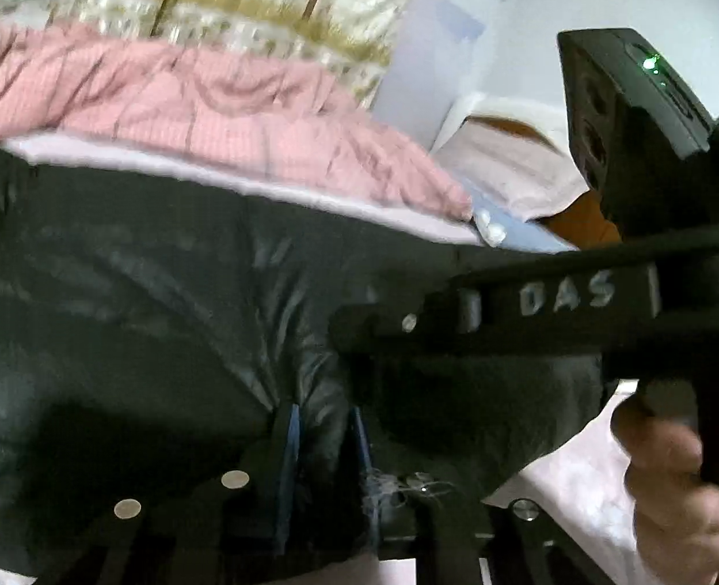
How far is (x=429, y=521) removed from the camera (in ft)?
0.20

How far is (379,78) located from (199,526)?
58.57 inches

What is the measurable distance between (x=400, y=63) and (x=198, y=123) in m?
1.14

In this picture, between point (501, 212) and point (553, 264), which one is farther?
point (501, 212)

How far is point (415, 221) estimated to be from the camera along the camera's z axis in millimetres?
634

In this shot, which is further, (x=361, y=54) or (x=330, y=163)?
(x=361, y=54)

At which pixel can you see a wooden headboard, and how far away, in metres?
(577, 214), 0.969 metres

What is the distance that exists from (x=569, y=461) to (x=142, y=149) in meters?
0.62

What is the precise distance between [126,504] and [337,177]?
0.54m

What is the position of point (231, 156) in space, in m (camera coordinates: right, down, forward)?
(-0.175, -0.196, 0.452)

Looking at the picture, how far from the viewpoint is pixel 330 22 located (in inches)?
38.07

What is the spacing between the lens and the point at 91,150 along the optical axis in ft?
1.15

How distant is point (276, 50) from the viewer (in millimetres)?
938

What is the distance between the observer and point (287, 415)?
103 mm

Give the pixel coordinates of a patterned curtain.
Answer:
[232, 1]

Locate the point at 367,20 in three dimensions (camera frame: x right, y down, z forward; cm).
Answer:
(6.1, -98.6, 100.2)

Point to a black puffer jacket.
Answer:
(105, 306)

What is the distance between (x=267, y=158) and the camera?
478 millimetres

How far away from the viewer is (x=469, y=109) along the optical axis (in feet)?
4.55

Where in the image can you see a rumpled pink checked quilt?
[186, 99]

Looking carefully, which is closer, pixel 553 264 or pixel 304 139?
pixel 553 264
